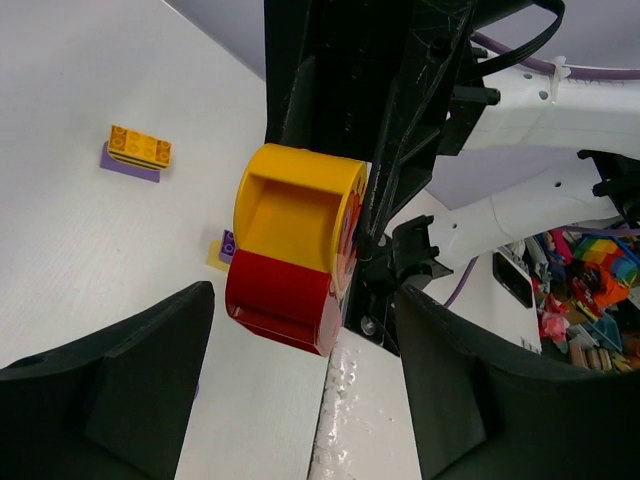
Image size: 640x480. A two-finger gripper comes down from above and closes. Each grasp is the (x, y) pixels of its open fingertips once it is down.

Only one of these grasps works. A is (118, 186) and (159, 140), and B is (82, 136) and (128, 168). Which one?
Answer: A

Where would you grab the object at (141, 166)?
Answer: [[93, 144], [171, 170]]

